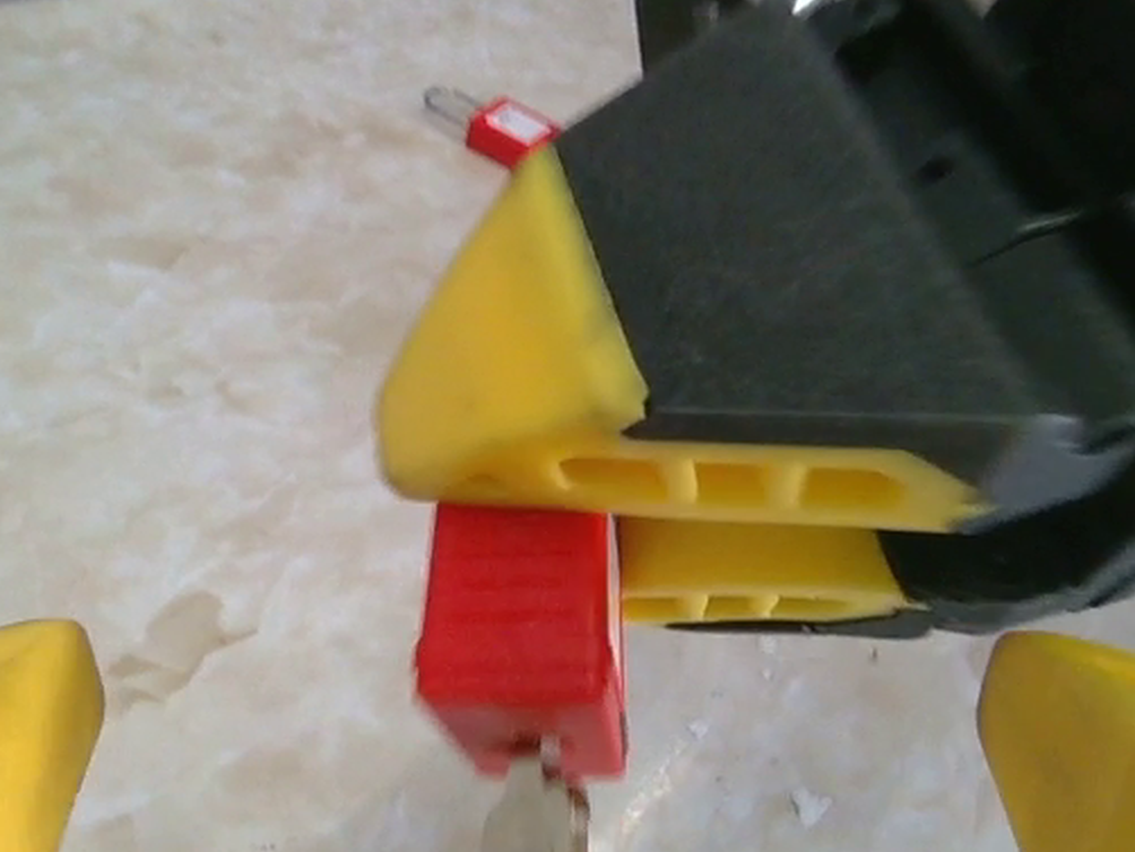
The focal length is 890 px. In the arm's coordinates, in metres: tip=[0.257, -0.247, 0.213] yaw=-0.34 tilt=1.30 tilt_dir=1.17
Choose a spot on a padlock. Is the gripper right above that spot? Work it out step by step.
Padlock: at (521, 624)
Spot straight below the gripper: (539, 673)
Gap right in the image ≈ -0.003 m
Gap up in the image ≈ 0.002 m
Image right, in the arm's axes = (cos(yaw), sin(yaw)) = (cos(-0.34), sin(-0.34)) = (0.943, -0.333)
Image up, in the arm's axes = (-sin(yaw), cos(yaw)) = (0.333, 0.943)
Move = gap right · image right + gap up · image up = -0.003 · (0.943, -0.333) + 0.002 · (0.333, 0.943) = (-0.002, 0.003) m
Target = tip + move = (0.257, -0.247) + (-0.002, 0.003) = (0.255, -0.244) m
Distance to move = √((-0.002)² + 0.003²) = 0.004 m
Lined up (within 0.02 m)? 0.004 < 0.02, so yes
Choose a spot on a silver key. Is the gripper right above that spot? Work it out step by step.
Silver key: at (541, 846)
Spot straight below the gripper: (539, 673)
Gap right in the image ≈ 0.003 m
Gap up in the image ≈ -0.013 m
Image right, in the arm's axes = (cos(yaw), sin(yaw)) = (cos(-0.34), sin(-0.34)) = (0.943, -0.333)
Image up, in the arm's axes = (-sin(yaw), cos(yaw)) = (0.333, 0.943)
Move = gap right · image right + gap up · image up = 0.003 · (0.943, -0.333) + (-0.013) · (0.333, 0.943) = (-0.002, -0.013) m
Target = tip + move = (0.257, -0.247) + (-0.002, -0.013) = (0.255, -0.260) m
Distance to move = √((-0.002)² + (-0.013)²) = 0.013 m
Lined up (within 0.02 m)? 0.013 < 0.02, so yes
